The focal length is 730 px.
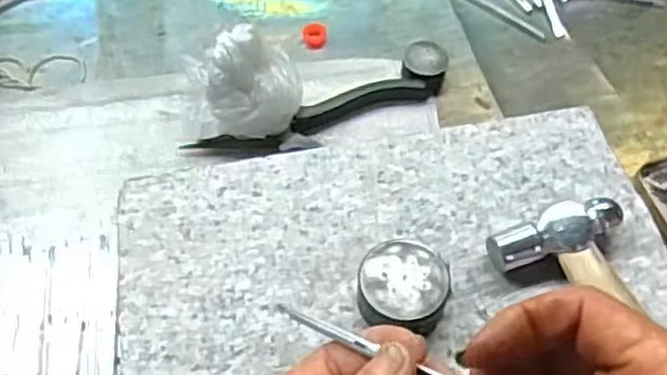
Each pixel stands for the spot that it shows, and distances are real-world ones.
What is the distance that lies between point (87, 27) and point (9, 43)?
5.6 cm

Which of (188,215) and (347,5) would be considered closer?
(188,215)

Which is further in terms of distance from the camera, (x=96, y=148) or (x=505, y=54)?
(x=505, y=54)

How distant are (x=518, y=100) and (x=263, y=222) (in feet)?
0.726

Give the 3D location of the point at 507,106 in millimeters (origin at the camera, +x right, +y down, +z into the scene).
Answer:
(115, -53, 476)

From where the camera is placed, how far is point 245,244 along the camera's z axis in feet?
1.096

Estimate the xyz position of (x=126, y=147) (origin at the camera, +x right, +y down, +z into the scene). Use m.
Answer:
(-0.131, -0.025, 0.459)

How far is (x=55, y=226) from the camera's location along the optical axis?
0.426 m

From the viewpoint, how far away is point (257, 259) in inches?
12.97

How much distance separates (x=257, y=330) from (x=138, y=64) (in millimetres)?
260

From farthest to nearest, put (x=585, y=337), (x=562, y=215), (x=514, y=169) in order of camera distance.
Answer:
(x=514, y=169), (x=562, y=215), (x=585, y=337)

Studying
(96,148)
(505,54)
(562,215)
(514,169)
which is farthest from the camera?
(505,54)

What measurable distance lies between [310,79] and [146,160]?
4.88 inches

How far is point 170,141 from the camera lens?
1.508 ft

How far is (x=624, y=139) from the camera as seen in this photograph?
464 mm

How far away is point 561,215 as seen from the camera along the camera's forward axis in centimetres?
32.1

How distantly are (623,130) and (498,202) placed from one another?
16.9 cm

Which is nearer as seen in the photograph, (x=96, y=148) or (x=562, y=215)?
(x=562, y=215)

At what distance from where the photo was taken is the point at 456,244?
334 mm

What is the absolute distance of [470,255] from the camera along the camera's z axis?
13.00 inches

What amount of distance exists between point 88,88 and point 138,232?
18.9cm

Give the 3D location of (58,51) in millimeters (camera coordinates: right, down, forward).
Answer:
(-193, -95, 511)

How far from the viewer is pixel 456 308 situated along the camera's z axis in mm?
315
